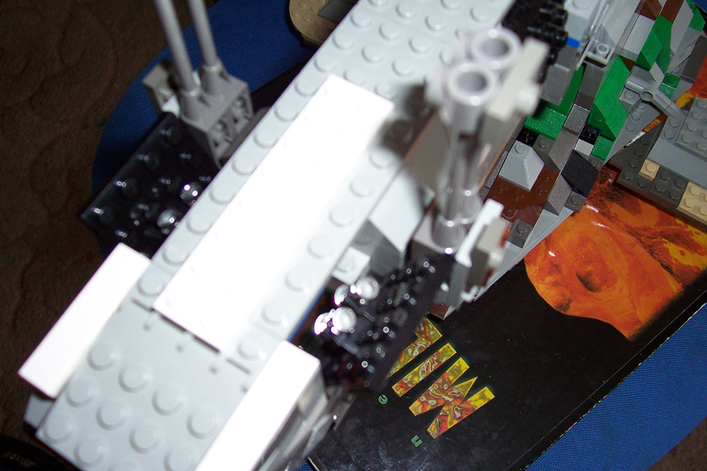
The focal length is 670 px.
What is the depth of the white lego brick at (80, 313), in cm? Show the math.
Edge pixels: (133, 249), (34, 387)
Physical size ≈ 3.5 cm
Size in pixels = √((133 − 34)² + (387 − 249)²) = 170 px
Depth = focal length × physical size ÷ size in pixels = 670 × 3.5 ÷ 170 = 13.8 cm
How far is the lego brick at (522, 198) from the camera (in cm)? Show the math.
Edge pixels: (543, 165), (515, 220)
Physical size ≈ 2.8 cm
Size in pixels = √((543 − 515)² + (220 − 165)²) = 62 px
Depth = focal length × physical size ÷ size in pixels = 670 × 2.8 ÷ 62 = 30.3 cm
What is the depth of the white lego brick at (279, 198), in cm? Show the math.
Edge pixels: (386, 99), (205, 343)
Physical size ≈ 6.2 cm
Size in pixels = √((386 − 205)² + (343 − 99)²) = 304 px
Depth = focal length × physical size ÷ size in pixels = 670 × 6.2 ÷ 304 = 13.7 cm
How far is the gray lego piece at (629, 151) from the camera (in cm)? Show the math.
Edge pixels: (608, 163), (664, 124)
Physical size ≈ 3.6 cm
Size in pixels = √((664 − 608)² + (163 − 124)²) = 68 px
Depth = focal length × physical size ÷ size in pixels = 670 × 3.6 ÷ 68 = 35.5 cm
